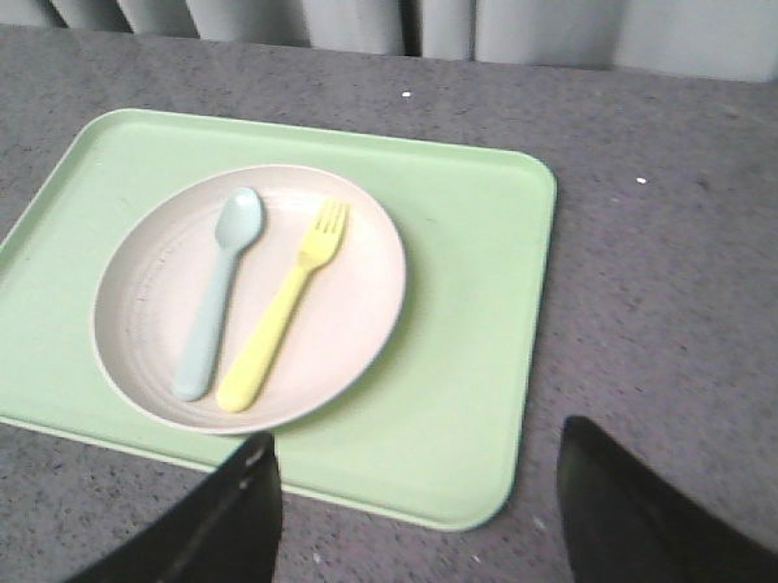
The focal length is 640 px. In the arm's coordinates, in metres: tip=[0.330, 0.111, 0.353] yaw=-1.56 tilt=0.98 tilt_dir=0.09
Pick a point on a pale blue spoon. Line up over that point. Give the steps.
Pale blue spoon: pixel (219, 293)
Where the gripper would land: below the picture
Offset right in the picture ≈ -0.163 m
Offset up in the picture ≈ 0.210 m
Picture right, in the arm's axes = (cos(yaw), sin(yaw)) = (cos(-1.56), sin(-1.56)) = (0.011, -1.000)
Picture up, in the arm's axes = (-sin(yaw), cos(yaw)) = (1.000, 0.011)
Move = offset right * picture right + offset up * picture up = -0.163 * (0.011, -1.000) + 0.210 * (1.000, 0.011) = (0.208, 0.165) m
New position = tip + move = (0.330, 0.111) + (0.208, 0.165) = (0.538, 0.276) m
Distance to move = sqrt(0.208^2 + 0.165^2) = 0.265 m
Lined up before moving (within 0.02 m)? 0.265 >= 0.02, so no
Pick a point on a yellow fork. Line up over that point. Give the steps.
Yellow fork: pixel (280, 319)
Where the gripper would land: below the picture
Offset right in the picture ≈ -0.118 m
Offset up in the picture ≈ 0.184 m
Picture right, in the arm's axes = (cos(yaw), sin(yaw)) = (cos(-1.56), sin(-1.56)) = (0.011, -1.000)
Picture up, in the arm's axes = (-sin(yaw), cos(yaw)) = (1.000, 0.011)
Move = offset right * picture right + offset up * picture up = -0.118 * (0.011, -1.000) + 0.184 * (1.000, 0.011) = (0.183, 0.120) m
New position = tip + move = (0.330, 0.111) + (0.183, 0.120) = (0.513, 0.231) m
Distance to move = sqrt(0.183^2 + 0.120^2) = 0.219 m
Lined up before moving (within 0.02 m)? 0.219 >= 0.02, so no
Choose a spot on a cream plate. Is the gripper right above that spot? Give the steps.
Cream plate: pixel (353, 314)
Where the gripper would land: below the picture
Offset right in the picture ≈ -0.073 m
Offset up in the picture ≈ 0.191 m
Picture right, in the arm's axes = (cos(yaw), sin(yaw)) = (cos(-1.56), sin(-1.56)) = (0.011, -1.000)
Picture up, in the arm's axes = (-sin(yaw), cos(yaw)) = (1.000, 0.011)
Move = offset right * picture right + offset up * picture up = -0.073 * (0.011, -1.000) + 0.191 * (1.000, 0.011) = (0.190, 0.075) m
New position = tip + move = (0.330, 0.111) + (0.190, 0.075) = (0.520, 0.186) m
Distance to move = sqrt(0.190^2 + 0.075^2) = 0.204 m
Lined up (within 0.02 m)? 0.204 >= 0.02, so no
